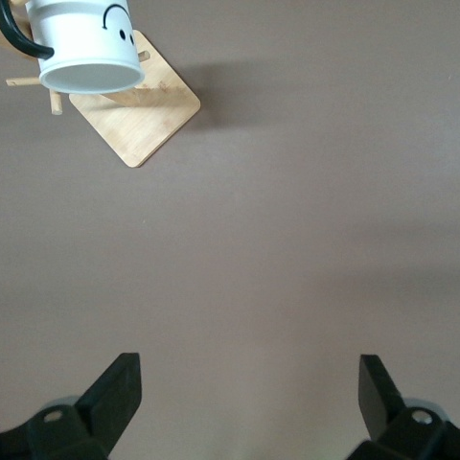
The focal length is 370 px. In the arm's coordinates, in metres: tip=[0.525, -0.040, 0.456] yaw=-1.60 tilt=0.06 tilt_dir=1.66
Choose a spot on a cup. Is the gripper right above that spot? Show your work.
Cup: at (83, 43)
Going straight down, the gripper lands at: (283, 244)
Error right in the picture ≈ -0.157 m
Error up in the picture ≈ 0.212 m
Picture right, in the arm's axes = (cos(yaw), sin(yaw)) = (cos(-1.60), sin(-1.60)) = (-0.029, -1.000)
Picture up, in the arm's axes = (-sin(yaw), cos(yaw)) = (1.000, -0.029)
Move = error right * picture right + error up * picture up = -0.157 * (-0.029, -1.000) + 0.212 * (1.000, -0.029) = (0.217, 0.151) m
New position = tip + move = (0.525, -0.040) + (0.217, 0.151) = (0.742, 0.111) m
Length of the move = sqrt(0.217^2 + 0.151^2) = 0.264 m
Lined up (within 0.02 m)? 0.264 >= 0.02, so no
